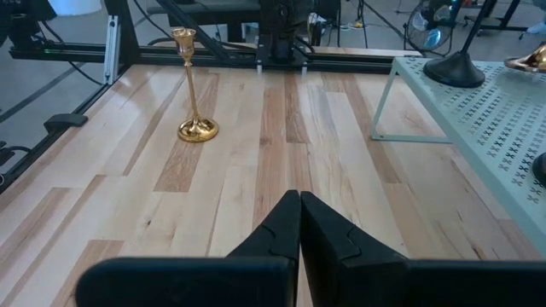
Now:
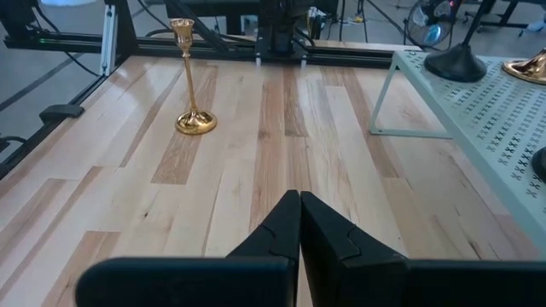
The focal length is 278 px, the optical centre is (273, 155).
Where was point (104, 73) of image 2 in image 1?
[107, 82]
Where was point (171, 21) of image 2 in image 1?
[173, 31]
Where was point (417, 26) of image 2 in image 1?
[417, 31]
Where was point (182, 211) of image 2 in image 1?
[185, 219]
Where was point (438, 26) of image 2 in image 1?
[437, 31]
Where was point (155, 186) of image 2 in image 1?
[158, 194]
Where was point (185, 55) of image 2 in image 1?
[187, 64]
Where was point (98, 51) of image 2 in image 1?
[101, 60]
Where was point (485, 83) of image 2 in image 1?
[484, 88]
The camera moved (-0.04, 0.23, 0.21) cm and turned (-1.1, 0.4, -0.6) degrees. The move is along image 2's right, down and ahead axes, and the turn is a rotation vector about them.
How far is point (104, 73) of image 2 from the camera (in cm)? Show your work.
In image 1: (107, 82)
Lens distortion: small
With the camera's turn undone = (107, 82) rotated by (1.1, -0.4, 0.6) degrees = (104, 74)
Disparity in y = 74 - 73 = 1 px, too small to triangulate
Depth ~ 57.4 cm
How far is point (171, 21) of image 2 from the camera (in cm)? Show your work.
In image 1: (173, 31)
Lens distortion: small
With the camera's turn undone = (173, 31) rotated by (1.1, -0.4, 0.6) degrees = (171, 23)
Disparity in y = 23 - 21 = 2 px, too small to triangulate
Depth ~ 36.4 cm
